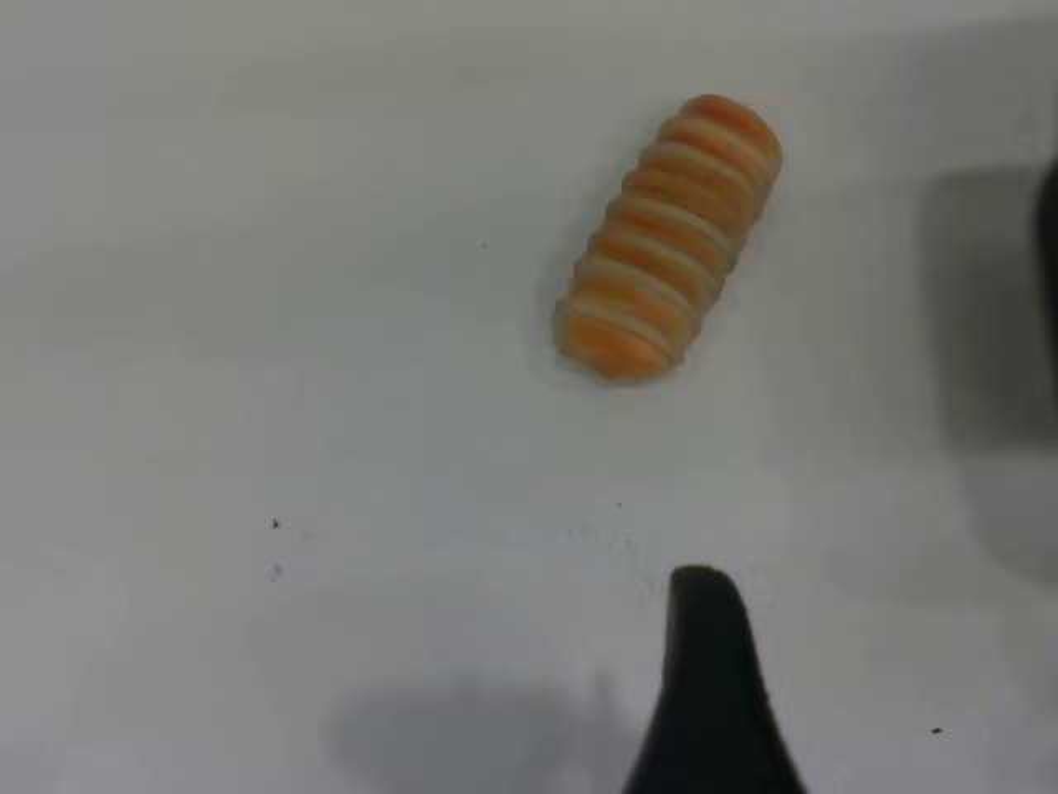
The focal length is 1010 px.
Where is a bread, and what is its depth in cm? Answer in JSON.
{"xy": [670, 240], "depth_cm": 45.4}
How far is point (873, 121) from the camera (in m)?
0.517
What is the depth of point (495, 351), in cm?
47.9
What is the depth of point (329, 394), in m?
0.471
